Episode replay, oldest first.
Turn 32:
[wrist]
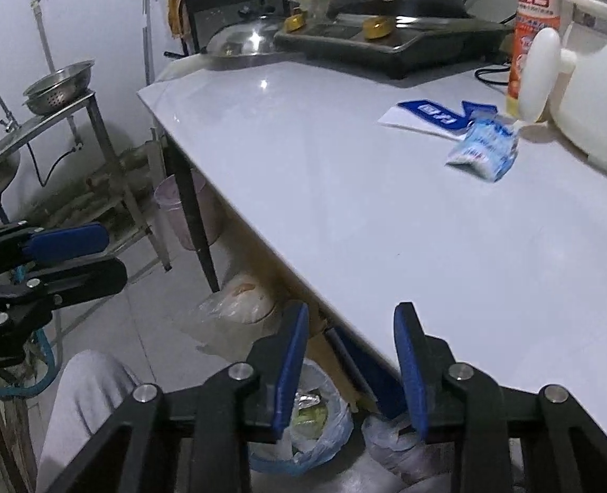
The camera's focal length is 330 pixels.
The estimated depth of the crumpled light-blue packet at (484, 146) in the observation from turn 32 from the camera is 9.0 inches.
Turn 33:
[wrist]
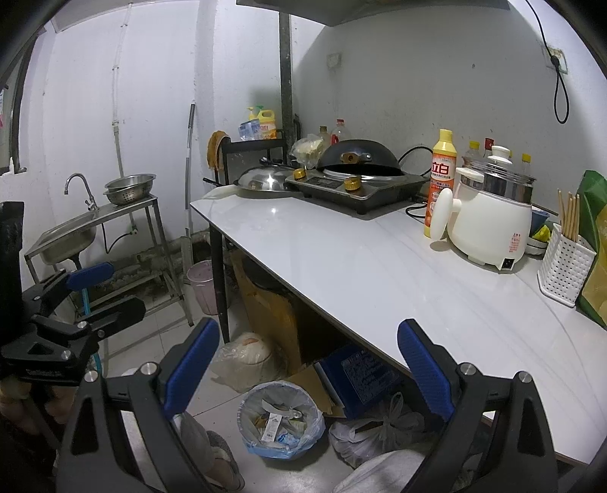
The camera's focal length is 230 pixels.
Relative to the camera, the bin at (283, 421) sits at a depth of 23.1 inches.
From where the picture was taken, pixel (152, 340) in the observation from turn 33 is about 41.3 inches away.
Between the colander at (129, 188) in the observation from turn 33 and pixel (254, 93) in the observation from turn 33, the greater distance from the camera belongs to pixel (254, 93) in the observation from turn 33.
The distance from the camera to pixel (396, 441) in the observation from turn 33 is 17.0 inches.
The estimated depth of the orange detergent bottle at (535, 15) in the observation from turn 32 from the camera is 8.0 inches.
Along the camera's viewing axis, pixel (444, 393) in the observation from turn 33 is 2.4 inches out.
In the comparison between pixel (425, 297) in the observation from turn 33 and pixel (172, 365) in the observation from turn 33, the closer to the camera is pixel (172, 365) in the observation from turn 33.
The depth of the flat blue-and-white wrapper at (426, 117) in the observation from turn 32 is 12.2 inches.
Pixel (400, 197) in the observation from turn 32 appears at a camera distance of 9.0 inches.
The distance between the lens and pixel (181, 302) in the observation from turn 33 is 44.2 inches.
